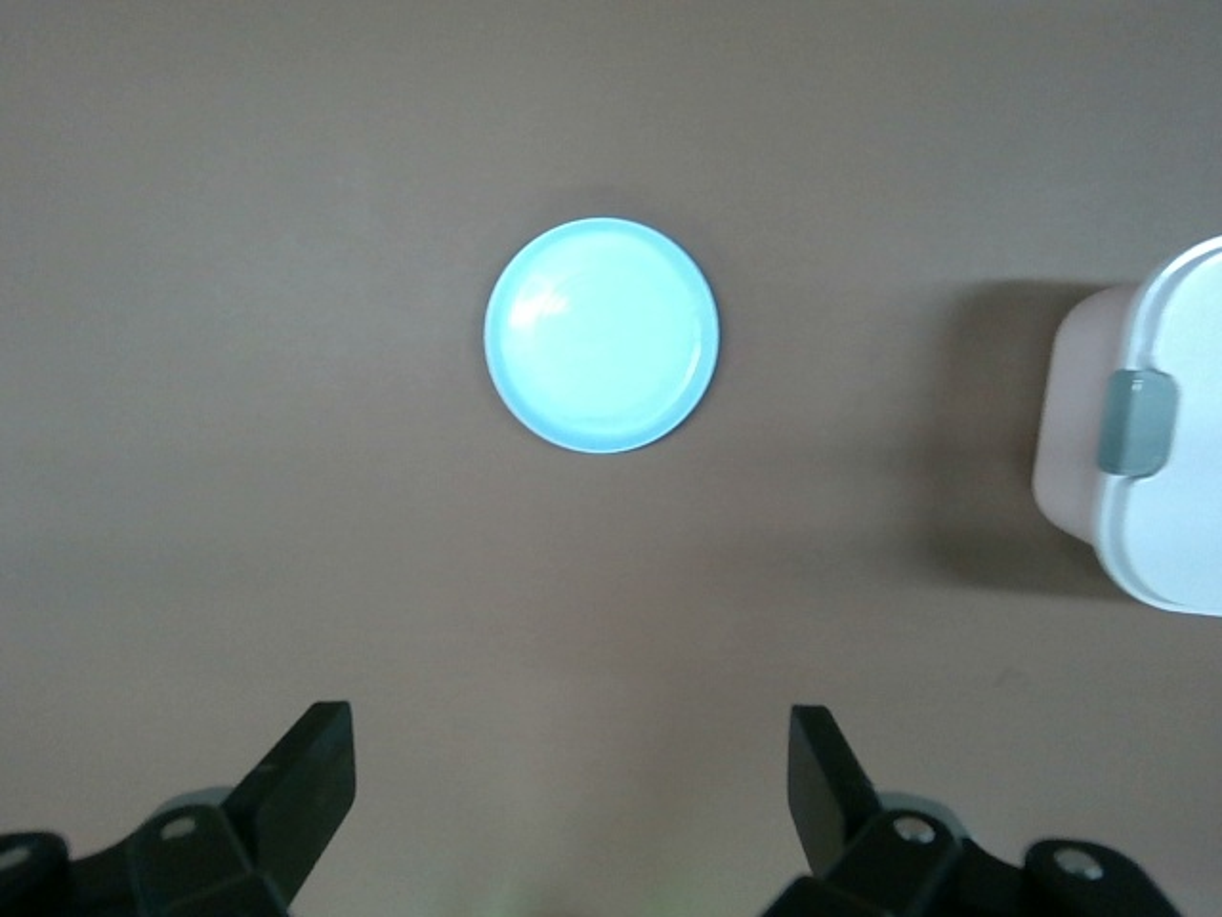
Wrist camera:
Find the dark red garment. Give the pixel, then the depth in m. This image doesn't seem to have a dark red garment in it.
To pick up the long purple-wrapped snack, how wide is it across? I don't see a long purple-wrapped snack.
